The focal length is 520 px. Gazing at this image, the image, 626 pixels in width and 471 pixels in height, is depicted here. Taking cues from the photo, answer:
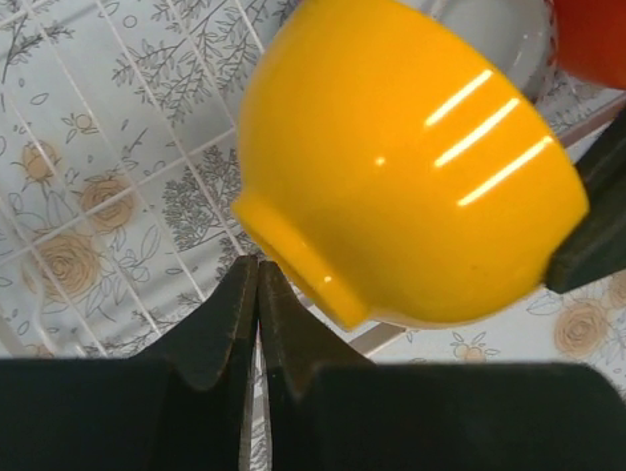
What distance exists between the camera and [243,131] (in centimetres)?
14.9

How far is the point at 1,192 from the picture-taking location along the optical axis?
0.814ft

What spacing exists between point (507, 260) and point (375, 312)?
3.8 centimetres

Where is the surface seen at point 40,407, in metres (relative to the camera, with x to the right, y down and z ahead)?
(-0.017, 0.011, 0.031)

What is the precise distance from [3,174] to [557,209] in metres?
0.246

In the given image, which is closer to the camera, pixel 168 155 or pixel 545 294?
pixel 168 155

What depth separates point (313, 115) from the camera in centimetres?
12.5

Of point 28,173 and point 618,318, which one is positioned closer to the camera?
point 28,173

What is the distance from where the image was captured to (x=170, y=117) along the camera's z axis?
262 mm

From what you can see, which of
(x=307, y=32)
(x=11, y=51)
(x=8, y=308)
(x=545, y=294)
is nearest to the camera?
(x=307, y=32)

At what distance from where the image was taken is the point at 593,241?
0.410ft

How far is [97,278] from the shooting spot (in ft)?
0.890

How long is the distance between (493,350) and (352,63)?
0.276 metres

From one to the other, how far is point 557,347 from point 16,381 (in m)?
0.380

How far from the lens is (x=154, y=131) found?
26.1cm

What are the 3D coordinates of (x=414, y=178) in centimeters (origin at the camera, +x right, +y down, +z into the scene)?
(2.2, -1.3, 11.7)

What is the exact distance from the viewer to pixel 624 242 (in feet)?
0.418

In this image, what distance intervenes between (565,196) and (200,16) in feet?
0.663

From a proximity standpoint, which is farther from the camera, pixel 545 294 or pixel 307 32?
pixel 545 294

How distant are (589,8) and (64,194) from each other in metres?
0.256

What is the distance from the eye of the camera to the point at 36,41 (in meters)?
0.236

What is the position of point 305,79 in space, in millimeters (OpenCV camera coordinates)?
(-2, -39, 128)

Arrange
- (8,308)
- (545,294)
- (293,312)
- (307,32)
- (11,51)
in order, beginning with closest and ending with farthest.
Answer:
(293,312)
(307,32)
(11,51)
(8,308)
(545,294)
